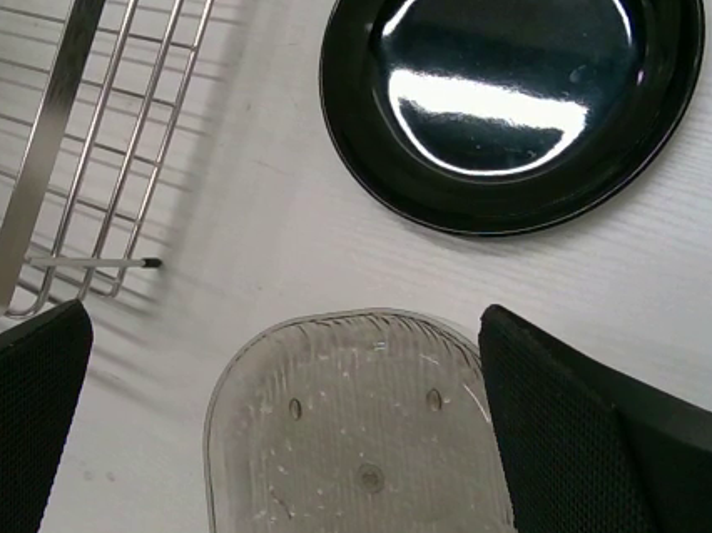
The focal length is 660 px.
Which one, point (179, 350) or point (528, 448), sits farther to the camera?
point (179, 350)

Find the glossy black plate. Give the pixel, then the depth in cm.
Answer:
(512, 44), 27.0 cm

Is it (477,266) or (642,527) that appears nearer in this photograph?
(642,527)

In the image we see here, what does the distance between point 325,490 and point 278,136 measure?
168 mm

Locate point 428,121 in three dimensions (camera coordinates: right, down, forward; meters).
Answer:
(0.031, -0.062, 0.279)

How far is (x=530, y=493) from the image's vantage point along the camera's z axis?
0.119 m

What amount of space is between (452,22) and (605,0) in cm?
6.0

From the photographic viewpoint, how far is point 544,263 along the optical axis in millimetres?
271

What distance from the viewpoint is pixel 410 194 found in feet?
0.902

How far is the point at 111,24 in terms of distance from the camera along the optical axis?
1.192ft

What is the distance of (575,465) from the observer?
100 mm

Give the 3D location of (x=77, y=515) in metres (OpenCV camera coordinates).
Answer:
(-0.152, 0.136, 0.349)

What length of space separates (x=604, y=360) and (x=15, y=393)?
21.6 cm

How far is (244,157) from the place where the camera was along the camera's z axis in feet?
1.067

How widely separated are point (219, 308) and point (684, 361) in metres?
0.204

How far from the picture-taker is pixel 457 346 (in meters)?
0.269

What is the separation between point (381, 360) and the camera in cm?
28.8

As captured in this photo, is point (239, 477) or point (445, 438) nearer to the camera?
point (445, 438)
